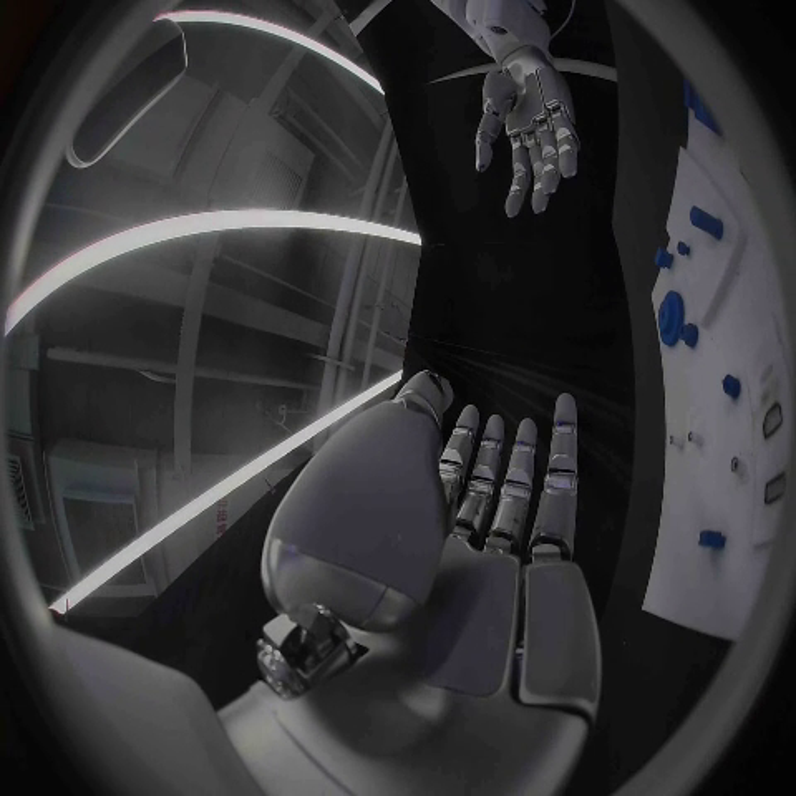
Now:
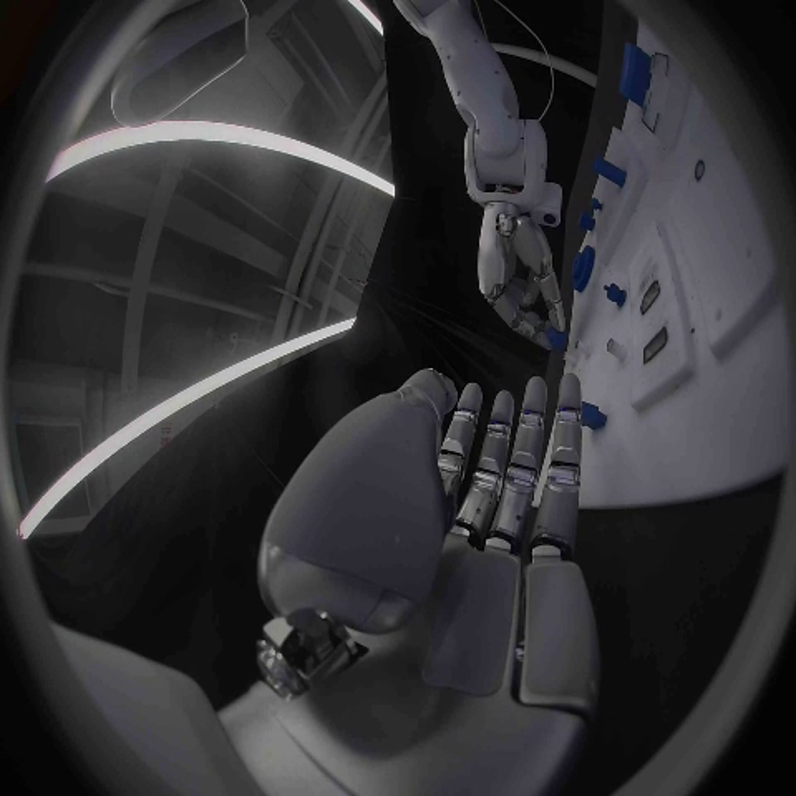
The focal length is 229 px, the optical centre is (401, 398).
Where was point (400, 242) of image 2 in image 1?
[435, 292]
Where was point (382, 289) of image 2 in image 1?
[424, 343]
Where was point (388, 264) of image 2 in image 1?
[427, 316]
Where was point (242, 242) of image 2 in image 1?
[280, 318]
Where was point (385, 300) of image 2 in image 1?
[429, 354]
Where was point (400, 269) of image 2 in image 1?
[439, 319]
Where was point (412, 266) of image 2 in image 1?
[451, 313]
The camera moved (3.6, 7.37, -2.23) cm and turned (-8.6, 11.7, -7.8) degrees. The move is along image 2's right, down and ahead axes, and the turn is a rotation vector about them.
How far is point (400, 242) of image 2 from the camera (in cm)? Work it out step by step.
In image 1: (435, 292)
Lens distortion: too large to triangulate
Estimated depth ≈ 144.3 cm
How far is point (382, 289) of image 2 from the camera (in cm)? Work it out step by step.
In image 1: (424, 343)
Lens distortion: too large to triangulate
Estimated depth ≈ 148.8 cm
